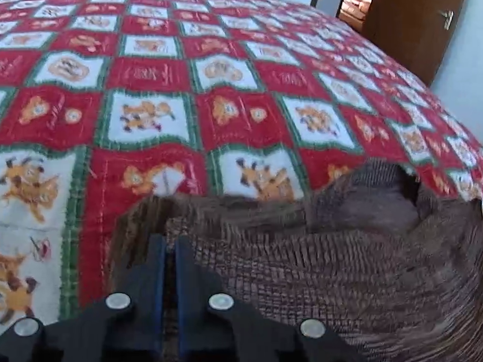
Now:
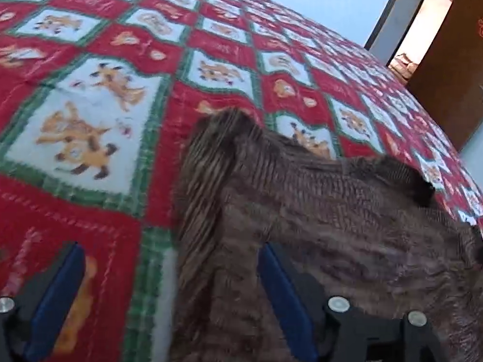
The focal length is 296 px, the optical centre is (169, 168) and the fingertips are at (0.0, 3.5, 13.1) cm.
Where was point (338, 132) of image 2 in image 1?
[298, 145]
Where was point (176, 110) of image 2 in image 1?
[97, 196]
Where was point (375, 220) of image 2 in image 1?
[355, 290]
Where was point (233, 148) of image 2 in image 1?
[165, 238]
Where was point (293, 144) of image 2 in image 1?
[240, 200]
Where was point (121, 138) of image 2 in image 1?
[39, 265]
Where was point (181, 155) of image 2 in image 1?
[107, 263]
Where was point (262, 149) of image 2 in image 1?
[198, 235]
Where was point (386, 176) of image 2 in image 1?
[362, 184]
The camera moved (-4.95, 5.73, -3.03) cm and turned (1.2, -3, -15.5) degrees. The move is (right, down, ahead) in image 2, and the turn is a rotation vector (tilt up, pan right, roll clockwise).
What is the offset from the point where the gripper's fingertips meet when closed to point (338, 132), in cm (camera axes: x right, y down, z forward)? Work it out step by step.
Same point in image 1: (298, 145)
Lens distortion: too large to triangulate
Estimated depth ≈ 28.4 cm
Right of the camera ≈ 18.5 cm
Down from the camera ≈ -3.9 cm
From the fingertips = (right, down, depth) - fingertips = (18.5, -3.9, 28.4) - (0.0, 3.5, 13.1) = (18.5, -7.4, 15.3) cm
Would the fingertips close on that exact spot? no
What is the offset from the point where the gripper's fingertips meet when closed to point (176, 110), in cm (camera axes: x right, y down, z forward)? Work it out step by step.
Same point in image 1: (97, 196)
Lens distortion: small
Corrected for the turn = (97, 196) rotated by (-1.2, 3, 15.5) degrees = (107, 184)
Parallax in y = 184 - 110 = 74 px
Pixels from centre = 184 - 168 = 16 px
Depth = (focal length × move down - pixels from centre × move ahead) / parallax = (296 × 5.73 - 16 × (-3.03)) / 74 = (1696.08 - (-48.48)) / 74 = 1744.56 / 74 = 23.6 cm
Right of the camera = (x - centre x) × depth / focal length = (176 - 169) × 23.6 / 296 = 0.6 cm
Down from the camera = (y - centre y) × depth / focal length = (110 - 168) × 23.6 / 296 = -4.6 cm
From the fingertips = (right, down, depth) - fingertips = (0.6, -4.6, 23.6) - (0.0, 3.5, 13.1) = (0.6, -8.1, 10.5) cm
Would the fingertips close on that exact spot? no
